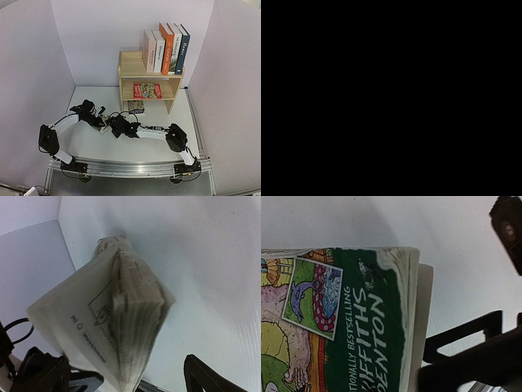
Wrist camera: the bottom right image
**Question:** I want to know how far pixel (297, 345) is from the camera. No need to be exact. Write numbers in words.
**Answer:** four inches

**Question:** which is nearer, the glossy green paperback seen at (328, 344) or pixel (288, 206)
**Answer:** the glossy green paperback seen at (328, 344)

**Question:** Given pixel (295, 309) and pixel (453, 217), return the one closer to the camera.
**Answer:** pixel (295, 309)

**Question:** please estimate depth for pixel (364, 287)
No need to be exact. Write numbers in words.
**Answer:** three inches

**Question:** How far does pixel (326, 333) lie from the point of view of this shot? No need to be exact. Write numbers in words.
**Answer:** four inches

